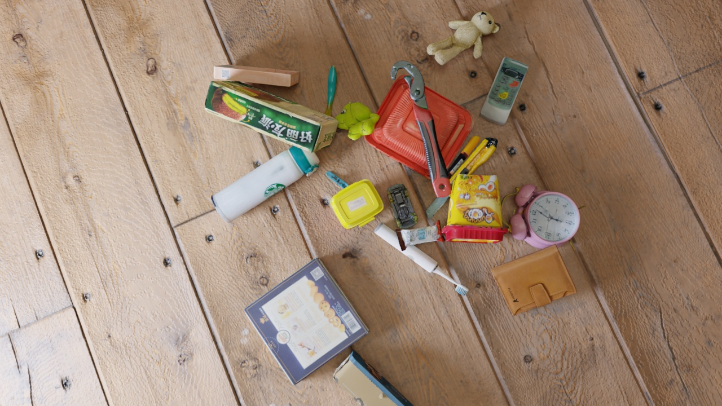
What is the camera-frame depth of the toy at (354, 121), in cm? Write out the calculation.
Edge pixels: (344, 106), (373, 132)
True size across the line of sight ≈ 7.8 cm
Apparent size = √((373 - 344)² + (132 - 106)²) = 39 px
Focal length ≈ 520 px
Distance from the camera = focal length × true size / apparent size = 520 × 7.8 / 39 = 104.0 cm
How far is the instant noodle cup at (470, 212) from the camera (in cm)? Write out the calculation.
Edge pixels: (476, 174), (476, 243)
True size across the line of sight ≈ 13.1 cm
Apparent size = 243 - 174 = 69 px
Distance from the camera = focal length × true size / apparent size = 520 × 13.1 / 69 = 98.7 cm
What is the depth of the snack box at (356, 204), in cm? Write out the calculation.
Edge pixels: (336, 217), (378, 192)
True size across the line of sight ≈ 9.5 cm
Apparent size = √((378 - 336)² + (217 - 192)²) = 49 px
Distance from the camera = focal length × true size / apparent size = 520 × 9.5 / 49 = 100.8 cm
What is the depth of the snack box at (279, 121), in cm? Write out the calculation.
Edge pixels: (208, 90), (333, 138)
True size across the line of sight ≈ 26.5 cm
Apparent size = √((333 - 208)² + (138 - 90)²) = 134 px
Distance from the camera = focal length × true size / apparent size = 520 × 26.5 / 134 = 102.8 cm
